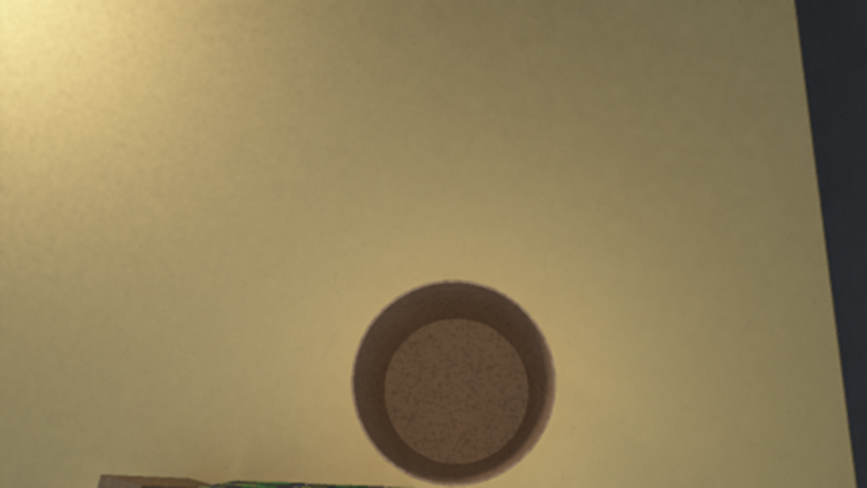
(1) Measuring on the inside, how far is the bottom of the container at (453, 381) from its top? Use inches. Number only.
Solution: 5.9
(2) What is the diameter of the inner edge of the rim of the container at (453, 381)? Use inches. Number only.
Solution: 5.3
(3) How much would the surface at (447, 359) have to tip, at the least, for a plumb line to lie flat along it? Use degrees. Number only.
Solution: 90
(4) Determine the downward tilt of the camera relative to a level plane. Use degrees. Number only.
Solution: 80
